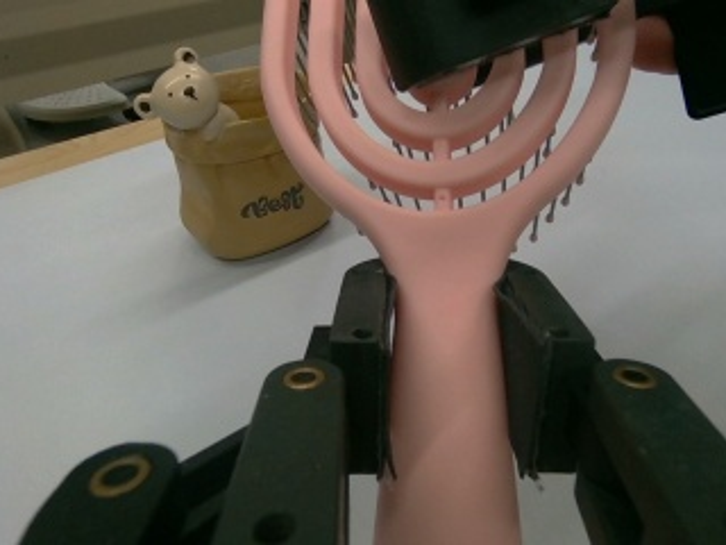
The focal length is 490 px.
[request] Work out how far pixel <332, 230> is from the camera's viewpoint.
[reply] ~11.3 in.
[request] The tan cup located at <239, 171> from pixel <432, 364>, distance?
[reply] ~7.2 in.
